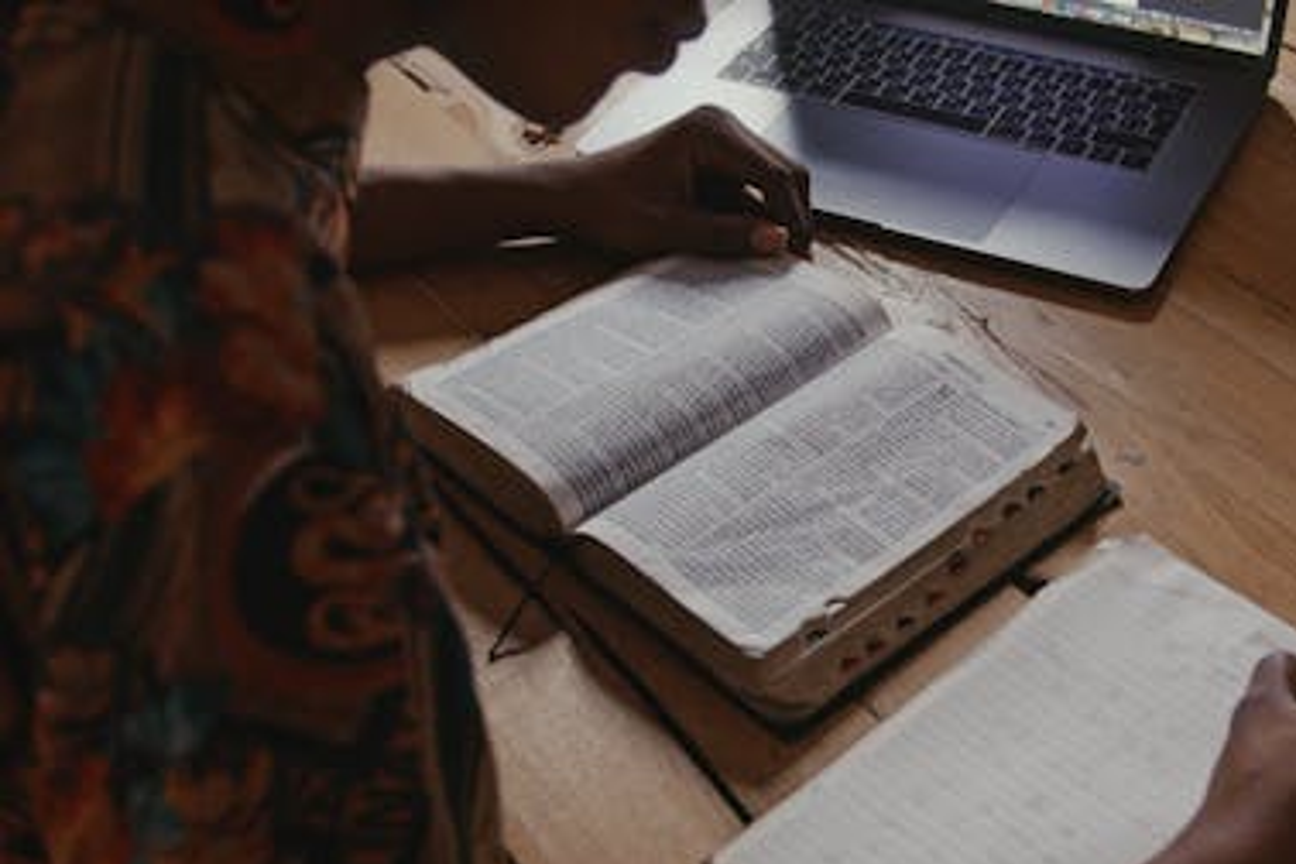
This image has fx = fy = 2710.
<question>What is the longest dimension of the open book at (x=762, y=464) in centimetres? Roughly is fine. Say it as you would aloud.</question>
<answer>thirty-one centimetres</answer>
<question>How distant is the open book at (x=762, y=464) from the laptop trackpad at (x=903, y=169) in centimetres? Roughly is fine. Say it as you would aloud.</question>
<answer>twenty-seven centimetres</answer>
